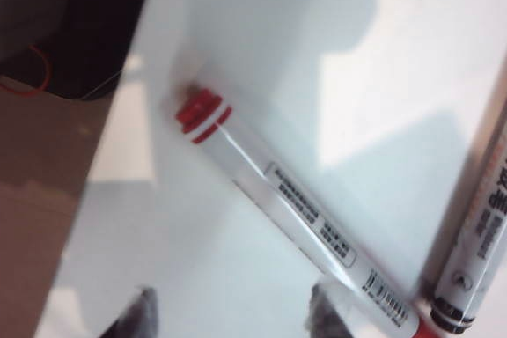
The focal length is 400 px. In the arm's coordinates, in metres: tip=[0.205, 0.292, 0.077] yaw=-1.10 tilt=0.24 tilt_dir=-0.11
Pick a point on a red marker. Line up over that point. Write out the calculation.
Red marker: pixel (285, 205)
Spot straight below the gripper: (231, 191)
Error right in the image ≈ 0.017 m
Error up in the image ≈ 0.004 m
Image right, in the arm's axes = (cos(yaw), sin(yaw)) = (cos(-1.10), sin(-1.10)) = (0.454, -0.891)
Image up, in the arm's axes = (-sin(yaw), cos(yaw)) = (0.891, 0.454)
Move = error right * image right + error up * image up = 0.017 * (0.454, -0.891) + 0.004 * (0.891, 0.454) = (0.011, -0.013) m
New position = tip + move = (0.205, 0.292) + (0.011, -0.013) = (0.216, 0.279) m
Distance to move = sqrt(0.011^2 + (-0.013)^2) = 0.017 m
Lined up before the move (within 0.02 m)? 0.017 < 0.02, so yes
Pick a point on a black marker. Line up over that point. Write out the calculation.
Black marker: pixel (496, 215)
Spot straight below the gripper: (231, 191)
Error right in the image ≈ 0.088 m
Error up in the image ≈ -0.002 m
Image right, in the arm's axes = (cos(yaw), sin(yaw)) = (cos(-1.10), sin(-1.10)) = (0.454, -0.891)
Image up, in the arm's axes = (-sin(yaw), cos(yaw)) = (0.891, 0.454)
Move = error right * image right + error up * image up = 0.088 * (0.454, -0.891) + (-0.002) * (0.891, 0.454) = (0.038, -0.079) m
New position = tip + move = (0.205, 0.292) + (0.038, -0.079) = (0.243, 0.213) m
Distance to move = sqrt(0.038^2 + (-0.079)^2) = 0.088 m
Lined up before the move (within 0.02 m)? 0.088 >= 0.02, so no
